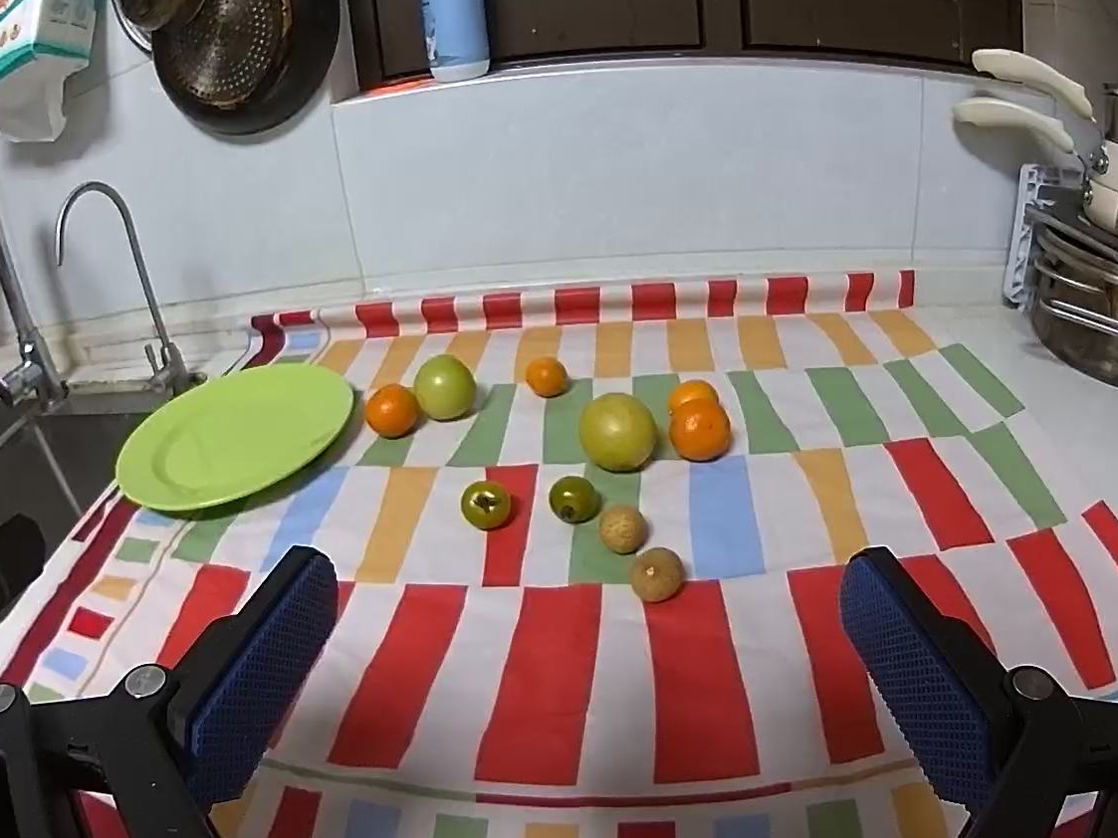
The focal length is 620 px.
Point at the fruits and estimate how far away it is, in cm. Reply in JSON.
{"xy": [617, 431], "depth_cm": 38.5}
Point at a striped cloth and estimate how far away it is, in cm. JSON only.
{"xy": [560, 680], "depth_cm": 26.3}
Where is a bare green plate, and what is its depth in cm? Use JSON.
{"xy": [237, 441], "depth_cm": 45.3}
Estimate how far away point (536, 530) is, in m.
0.357
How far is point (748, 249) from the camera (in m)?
0.596
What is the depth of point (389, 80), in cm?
58.1
